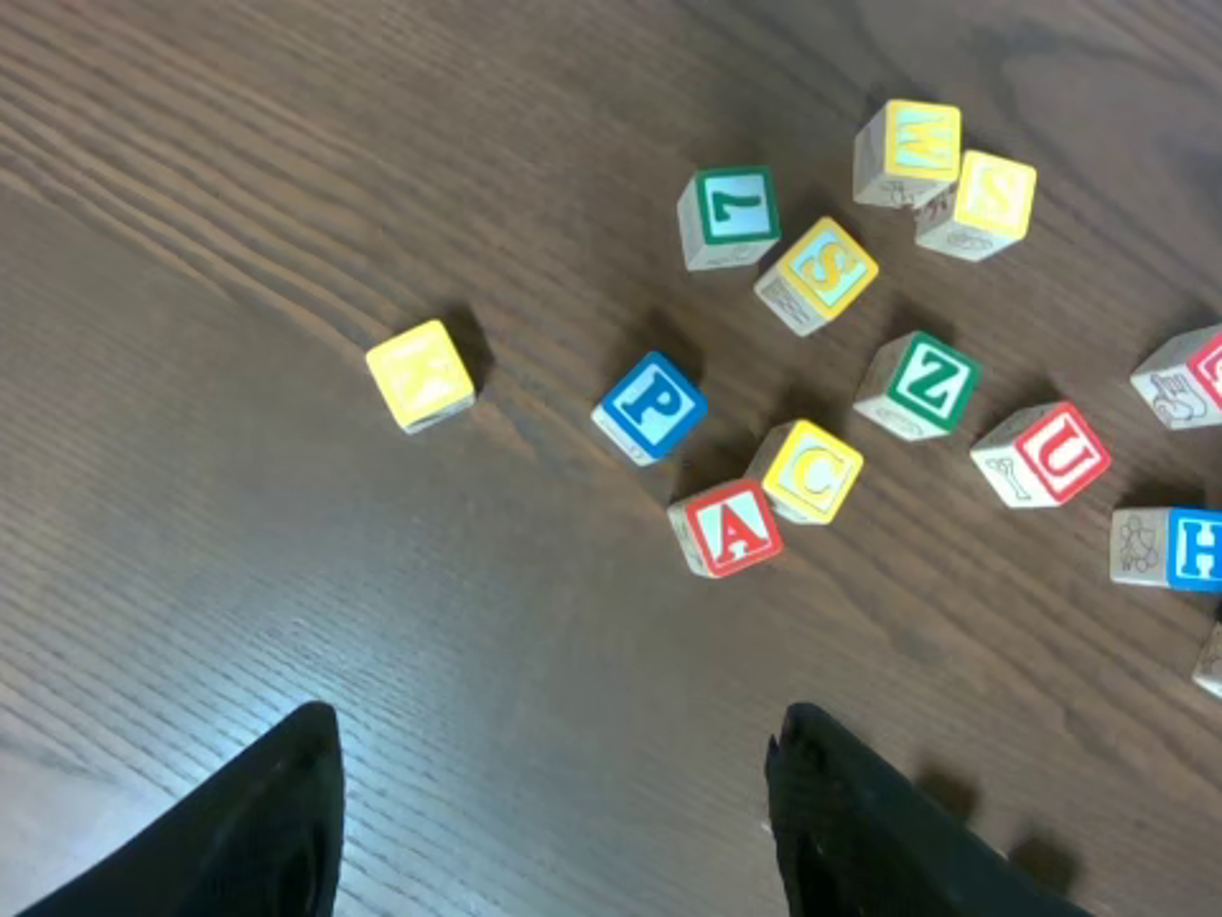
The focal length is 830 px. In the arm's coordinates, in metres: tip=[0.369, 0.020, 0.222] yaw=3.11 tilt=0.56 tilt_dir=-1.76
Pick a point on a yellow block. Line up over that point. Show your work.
Yellow block: at (418, 368)
Going straight down, the gripper lands at: (491, 603)
Error right in the picture: about -0.029 m
Error up in the picture: about 0.086 m
Picture right, in the arm's axes = (cos(yaw), sin(yaw)) = (cos(3.11), sin(3.11)) = (-1.000, 0.032)
Picture up, in the arm's axes = (-sin(yaw), cos(yaw)) = (-0.032, -1.000)
Move = error right * picture right + error up * picture up = -0.029 * (-1.000, 0.032) + 0.086 * (-0.032, -1.000) = (0.026, -0.087) m
Goal = tip + move = (0.369, 0.020) + (0.026, -0.087) = (0.395, -0.067) m
Length of the move = sqrt(0.026^2 + (-0.087)^2) = 0.091 m
Lined up before moving (within 0.02 m)? 0.091 >= 0.02, so no
